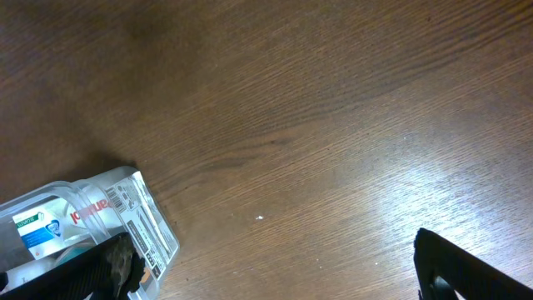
remaining stroke from the gripper tips to the container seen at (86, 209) = 92 mm
sideways offset of the container from fingertips = left: 134 mm
